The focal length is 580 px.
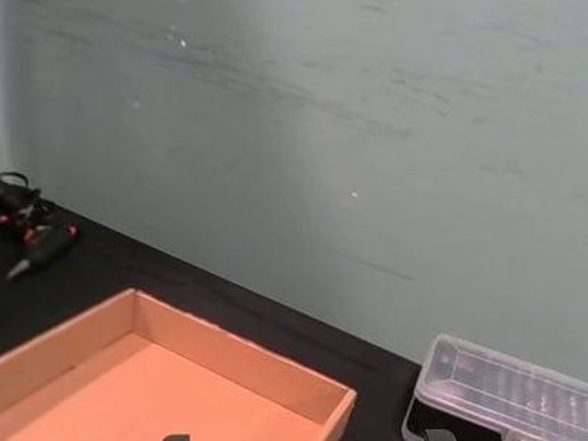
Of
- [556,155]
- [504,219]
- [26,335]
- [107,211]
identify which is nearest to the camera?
[26,335]

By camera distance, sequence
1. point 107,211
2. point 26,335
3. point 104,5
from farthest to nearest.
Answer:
point 107,211 > point 104,5 > point 26,335

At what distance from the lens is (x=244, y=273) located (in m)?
0.93

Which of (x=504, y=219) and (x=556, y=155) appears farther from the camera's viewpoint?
(x=504, y=219)

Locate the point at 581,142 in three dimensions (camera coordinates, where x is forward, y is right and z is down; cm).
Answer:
(65.3, 31.5, -8.5)

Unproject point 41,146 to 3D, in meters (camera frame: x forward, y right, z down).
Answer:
(1.092, -0.487, -0.142)

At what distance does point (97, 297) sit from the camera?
0.51 m

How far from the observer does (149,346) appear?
18.01 inches

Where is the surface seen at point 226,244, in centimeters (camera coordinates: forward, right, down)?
(92.9, -11.0, 4.0)

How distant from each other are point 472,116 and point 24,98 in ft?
2.71

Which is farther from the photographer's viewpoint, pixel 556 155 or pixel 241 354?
pixel 556 155

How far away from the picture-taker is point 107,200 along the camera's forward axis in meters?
1.04

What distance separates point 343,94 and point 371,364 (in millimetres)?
398

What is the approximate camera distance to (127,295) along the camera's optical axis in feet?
1.49

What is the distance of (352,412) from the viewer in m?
0.43

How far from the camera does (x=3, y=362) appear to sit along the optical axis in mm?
351

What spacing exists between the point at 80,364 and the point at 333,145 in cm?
48.0

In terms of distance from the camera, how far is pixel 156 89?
91.9cm

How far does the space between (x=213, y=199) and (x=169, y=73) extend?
0.673 feet

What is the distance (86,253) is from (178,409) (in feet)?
0.81

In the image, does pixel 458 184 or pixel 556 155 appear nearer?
pixel 556 155

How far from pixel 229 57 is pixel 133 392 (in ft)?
1.85

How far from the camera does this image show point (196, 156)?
0.92m
